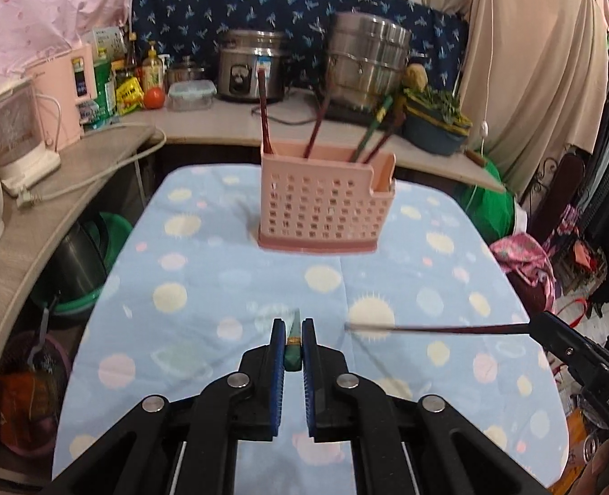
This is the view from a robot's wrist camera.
Prompt: How far away does the dark red chopstick at (437, 330) sit from the point where this was shot?
[A] 15.5 cm
[B] 33.2 cm
Response: B

Prompt: Work out how far the green chopstick at (293, 352) is from the camera's viewpoint.
[A] 20.3 cm
[B] 10.9 cm
[C] 38.0 cm
Response: B

Prompt: Can you tell me which is farther away, the spot at (238, 169) or the pink perforated holder at (323, 205)?
[A] the spot at (238, 169)
[B] the pink perforated holder at (323, 205)
Response: A

Prompt: Is the distance from the camera to the spot at (213, 60) greater than the distance to the planet-print tablecloth at (202, 322)?
[A] Yes
[B] No
Response: A

Prompt: From the camera's point of view, is the spot at (318, 332) or the spot at (258, 135) farther away?
[A] the spot at (258, 135)
[B] the spot at (318, 332)
Response: A

Prompt: Find the distance between the spot at (243, 297) and the camera.
[A] 57.8 cm
[B] 33.6 cm
Response: B

Prompt: Not the pixel distance, the real one: how far is the green chopstick at (293, 352) from the planet-print tablecloth at (202, 322)?
[A] 12.2 cm
[B] 22.7 cm
[C] 6.5 cm
Response: B

Prompt: How much distance separates the camera from the spot at (202, 274)?
[A] 16.5 cm
[B] 35.1 cm
Response: B

